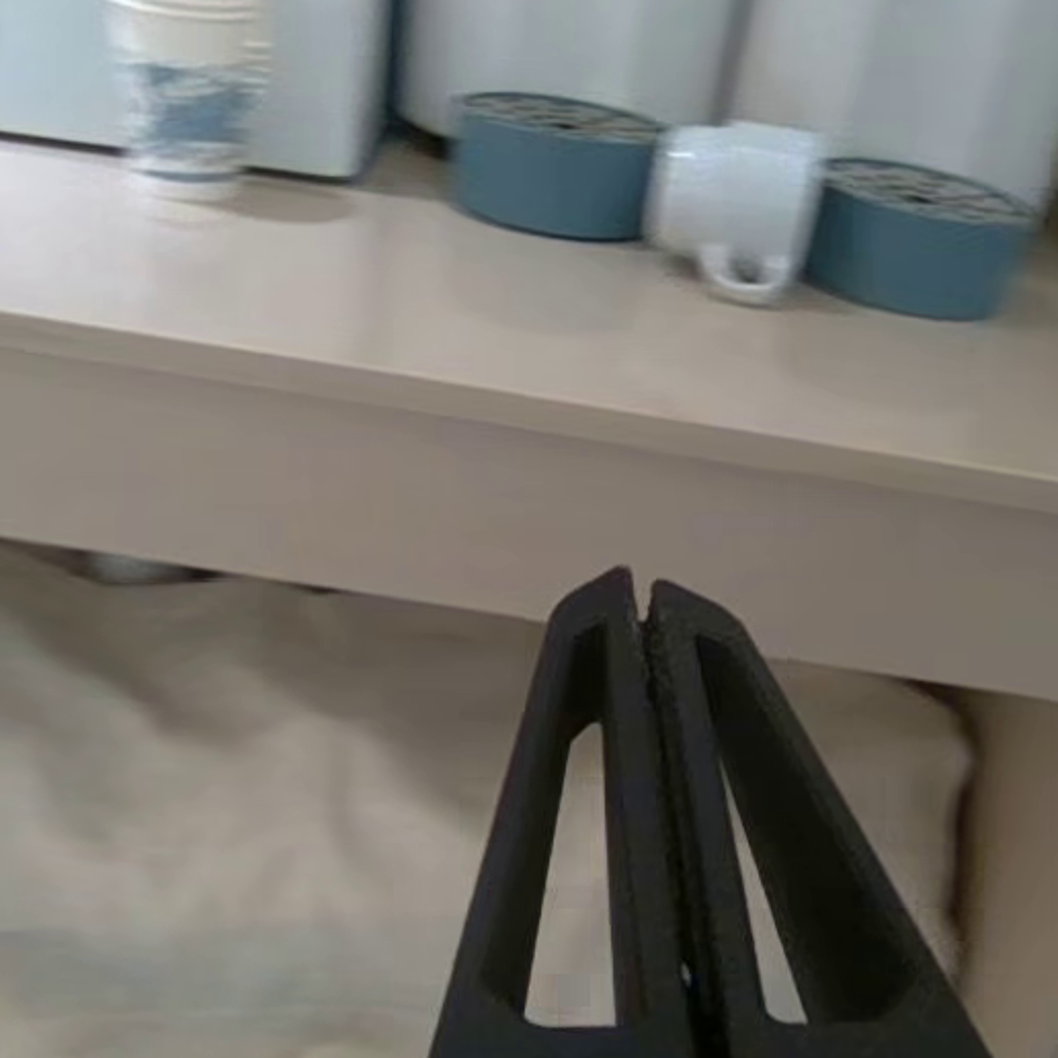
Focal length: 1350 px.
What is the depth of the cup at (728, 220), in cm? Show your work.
Actual size ≈ 8.4 cm
Endpoints: (715, 294), (747, 122)
Size in pixels = √((747 - 715)² + (294 - 122)²) = 175 px
Distance = focal length · actual size / size in pixels = 1350 · 8.4 / 175 = 64.8 cm
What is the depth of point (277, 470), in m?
0.548
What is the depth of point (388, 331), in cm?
55.8
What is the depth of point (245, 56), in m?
0.644
